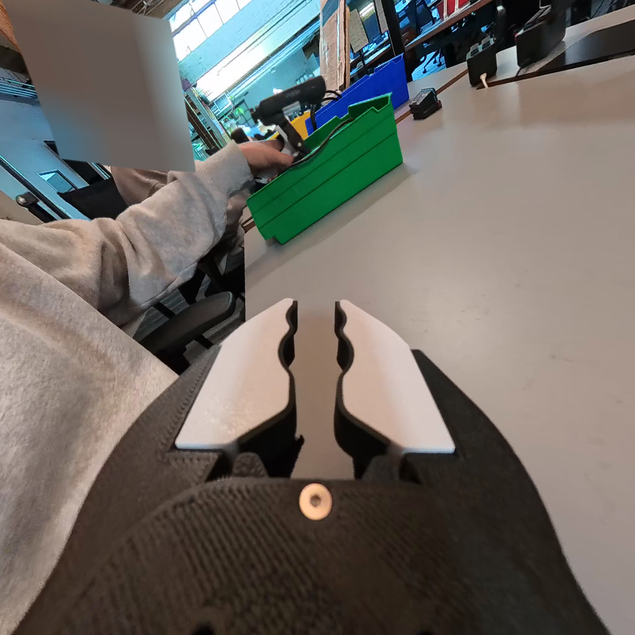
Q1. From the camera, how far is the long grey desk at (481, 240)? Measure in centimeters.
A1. 24.4

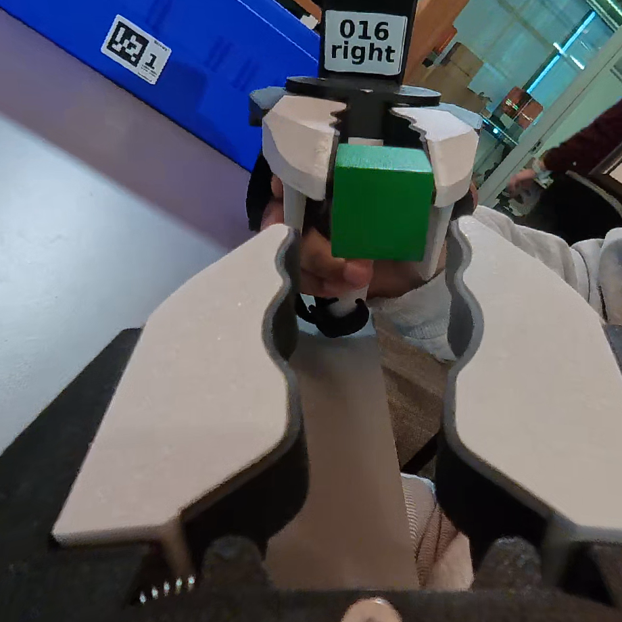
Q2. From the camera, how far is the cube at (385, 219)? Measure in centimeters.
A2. 13.9

